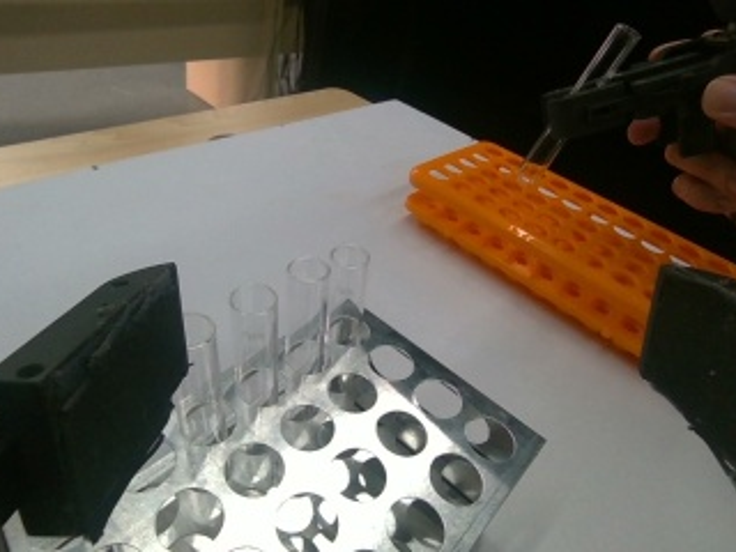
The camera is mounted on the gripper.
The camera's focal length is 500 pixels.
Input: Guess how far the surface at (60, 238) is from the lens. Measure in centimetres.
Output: Estimated at 32.9 centimetres.
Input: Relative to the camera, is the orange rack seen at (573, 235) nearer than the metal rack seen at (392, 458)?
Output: nope
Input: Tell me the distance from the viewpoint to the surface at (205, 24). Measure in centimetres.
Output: 159.6 centimetres from the camera.
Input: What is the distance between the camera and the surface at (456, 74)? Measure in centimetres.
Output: I'd say 126.9 centimetres.
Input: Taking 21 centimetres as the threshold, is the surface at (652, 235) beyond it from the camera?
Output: yep
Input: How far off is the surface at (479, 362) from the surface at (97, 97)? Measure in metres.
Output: ~2.150 metres
